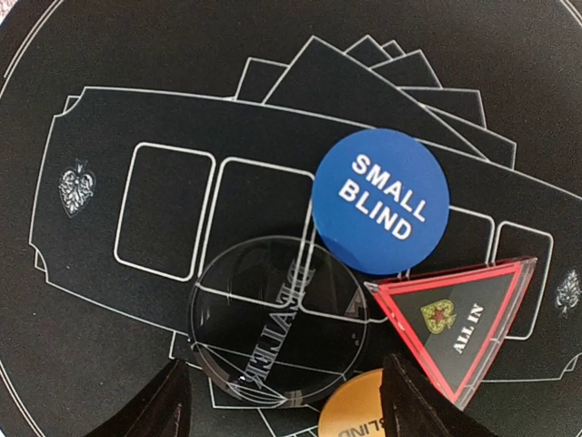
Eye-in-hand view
Question: I need to know: is pixel (x=164, y=421) nearer the camera than pixel (x=534, y=247) is? Yes or no?
Answer: Yes

Question: What distance is pixel (x=260, y=279) from the camera at?
Answer: 10.5 centimeters

Question: distance from pixel (x=485, y=165) to pixel (x=264, y=377)?
Answer: 11.4 centimeters

Question: From this vantage point, how far off is pixel (x=220, y=421)?
Answer: 10.5 centimeters

Question: Give me the depth of pixel (x=485, y=165).
Answer: 10.2 centimeters

Question: what depth is pixel (x=264, y=377) at
Answer: 10.2 centimeters

Question: distance camera pixel (x=48, y=413)
Answer: 11.0 centimeters

Question: Estimate, in the real 3D scene, the distance from pixel (x=534, y=247) to pixel (x=48, y=413).
Answer: 24.4 centimeters

